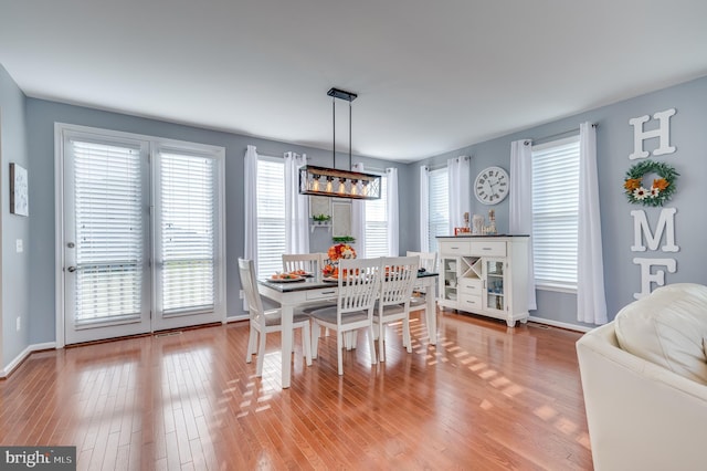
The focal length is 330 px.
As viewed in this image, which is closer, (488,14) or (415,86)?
(488,14)

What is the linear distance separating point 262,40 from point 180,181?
2553 millimetres

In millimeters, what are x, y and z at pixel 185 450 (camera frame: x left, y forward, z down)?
(967, 1897, 1233)

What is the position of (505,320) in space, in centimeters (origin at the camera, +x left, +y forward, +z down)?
(-205, 446, 114)

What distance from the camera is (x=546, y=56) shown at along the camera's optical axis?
2.81 meters

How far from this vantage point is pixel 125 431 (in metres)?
2.08

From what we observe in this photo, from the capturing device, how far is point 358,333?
4125 mm

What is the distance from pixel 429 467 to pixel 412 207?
529cm

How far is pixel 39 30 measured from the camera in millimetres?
2389

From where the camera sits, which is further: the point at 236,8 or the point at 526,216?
the point at 526,216

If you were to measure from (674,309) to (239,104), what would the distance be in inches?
157

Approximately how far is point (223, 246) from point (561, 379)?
13.7 feet

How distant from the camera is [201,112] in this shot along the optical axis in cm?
398

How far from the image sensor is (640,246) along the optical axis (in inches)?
142

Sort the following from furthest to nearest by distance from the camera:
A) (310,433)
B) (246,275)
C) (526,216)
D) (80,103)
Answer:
1. (526,216)
2. (80,103)
3. (246,275)
4. (310,433)

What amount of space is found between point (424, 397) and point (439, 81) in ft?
9.35

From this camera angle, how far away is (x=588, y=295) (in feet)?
12.9

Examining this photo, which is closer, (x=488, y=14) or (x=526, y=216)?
(x=488, y=14)

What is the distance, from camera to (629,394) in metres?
1.27

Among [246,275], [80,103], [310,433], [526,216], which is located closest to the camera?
[310,433]

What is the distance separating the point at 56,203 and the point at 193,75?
2.20 meters

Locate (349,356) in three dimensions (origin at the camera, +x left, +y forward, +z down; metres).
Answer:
(0.04, 3.38, 1.24)

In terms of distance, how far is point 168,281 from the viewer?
4.28 meters
